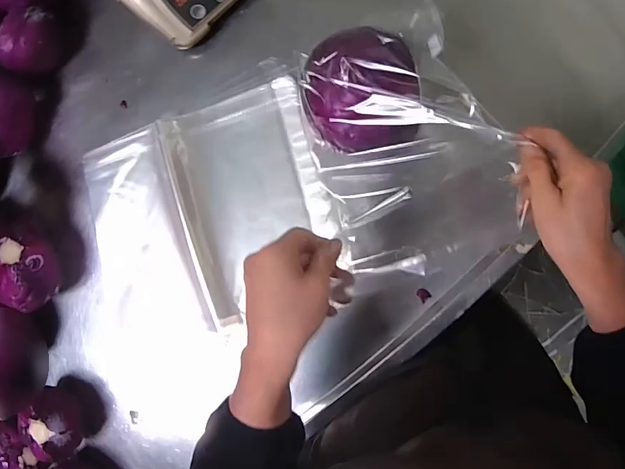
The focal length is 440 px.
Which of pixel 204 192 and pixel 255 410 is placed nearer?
pixel 255 410

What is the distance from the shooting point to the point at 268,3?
531 mm

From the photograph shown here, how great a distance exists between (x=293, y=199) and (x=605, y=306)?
35.7cm

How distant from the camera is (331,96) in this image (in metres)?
0.391

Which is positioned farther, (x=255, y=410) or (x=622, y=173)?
(x=622, y=173)

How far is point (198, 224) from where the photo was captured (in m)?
0.529

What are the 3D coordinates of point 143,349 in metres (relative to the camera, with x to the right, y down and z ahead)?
(-0.245, 0.166, 0.589)

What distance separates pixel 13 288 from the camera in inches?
19.64

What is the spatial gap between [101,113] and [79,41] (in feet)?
0.449

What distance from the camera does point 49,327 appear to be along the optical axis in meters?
0.633

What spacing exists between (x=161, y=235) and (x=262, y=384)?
298 mm

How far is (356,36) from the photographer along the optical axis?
1.245 feet

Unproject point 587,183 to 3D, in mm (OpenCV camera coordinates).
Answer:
(202, -35, 279)

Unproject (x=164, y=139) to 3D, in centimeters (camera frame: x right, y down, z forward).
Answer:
(-18.7, -11.5, 52.2)

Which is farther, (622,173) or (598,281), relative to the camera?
(622,173)

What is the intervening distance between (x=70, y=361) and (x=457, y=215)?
639mm

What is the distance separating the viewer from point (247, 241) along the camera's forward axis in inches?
20.90

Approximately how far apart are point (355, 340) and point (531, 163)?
1.000 ft

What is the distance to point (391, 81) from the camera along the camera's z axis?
0.375 m

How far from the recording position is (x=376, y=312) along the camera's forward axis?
1.703ft

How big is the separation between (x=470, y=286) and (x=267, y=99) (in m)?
0.331
